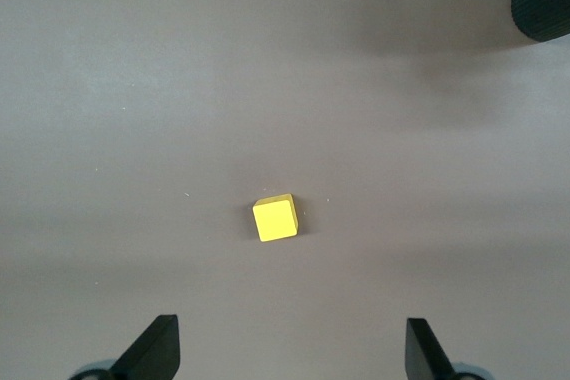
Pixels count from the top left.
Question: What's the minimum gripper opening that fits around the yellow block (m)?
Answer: 0.052 m.

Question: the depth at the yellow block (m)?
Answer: 0.506 m.

